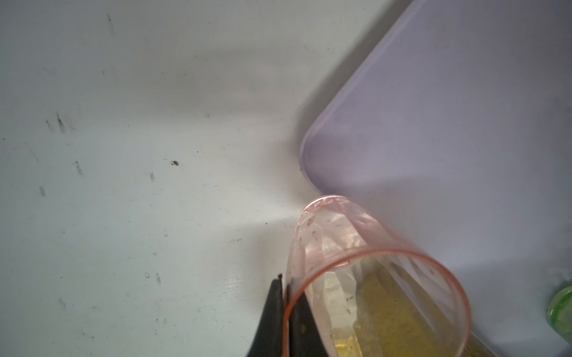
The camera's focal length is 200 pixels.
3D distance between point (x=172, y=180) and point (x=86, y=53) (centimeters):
11.4
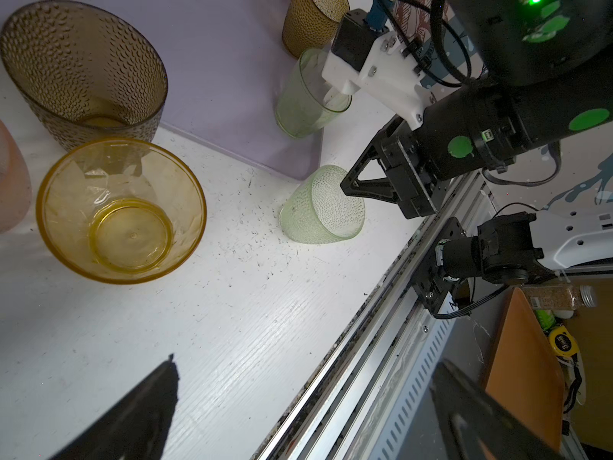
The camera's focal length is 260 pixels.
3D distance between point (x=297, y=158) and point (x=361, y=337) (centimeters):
23.8
